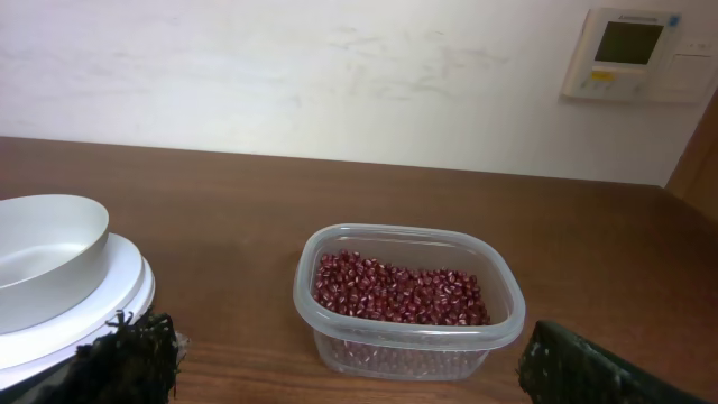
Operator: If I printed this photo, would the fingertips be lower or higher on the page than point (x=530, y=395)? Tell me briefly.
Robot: In the photo, the fingertips appear higher than point (x=530, y=395).
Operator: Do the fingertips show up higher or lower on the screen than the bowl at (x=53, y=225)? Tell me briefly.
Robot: In the shot, the fingertips appear lower than the bowl at (x=53, y=225).
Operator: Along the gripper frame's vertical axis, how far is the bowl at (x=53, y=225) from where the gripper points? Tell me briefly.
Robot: Shift 0.072 m down.
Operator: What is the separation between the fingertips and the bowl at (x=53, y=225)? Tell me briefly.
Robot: About 0.327 m from the bowl at (x=53, y=225).
